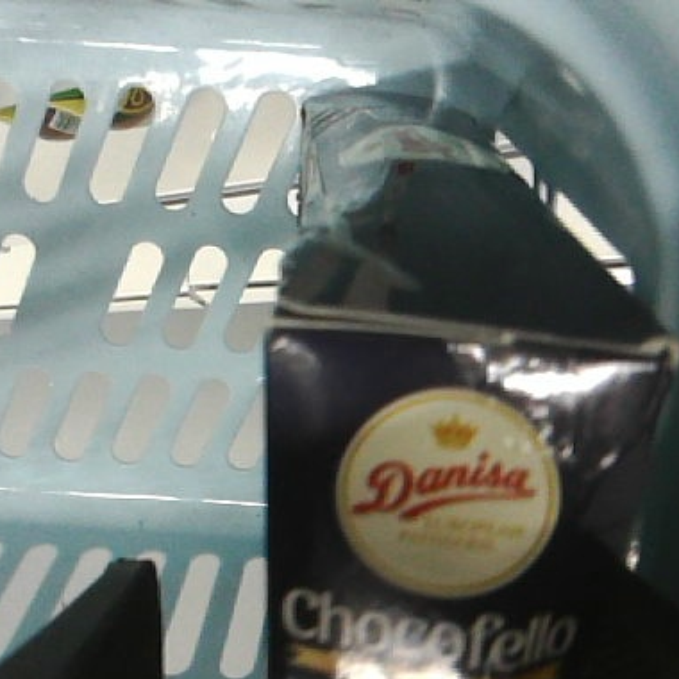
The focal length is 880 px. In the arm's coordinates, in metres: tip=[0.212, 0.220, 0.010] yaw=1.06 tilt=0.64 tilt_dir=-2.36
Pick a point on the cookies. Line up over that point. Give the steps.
Cookies: pixel (445, 592)
Going straight down, the gripper lands at: (359, 628)
Error right in the picture ~ 0.022 m
Error up in the picture ~ 0.017 m
Picture right, in the arm's axes = (cos(yaw), sin(yaw)) = (cos(1.06), sin(1.06)) = (0.489, 0.872)
Picture up, in the arm's axes = (-sin(yaw), cos(yaw)) = (-0.872, 0.489)
Move = error right * picture right + error up * picture up = 0.022 * (0.489, 0.872) + 0.017 * (-0.872, 0.489) = (-0.004, 0.027) m
New position = tip + move = (0.212, 0.220) + (-0.004, 0.027) = (0.208, 0.247) m
Distance to move = sqrt((-0.004)**2 + 0.027**2) = 0.027 m
Lined up before moving (within 0.02 m)? 0.027 >= 0.02, so no
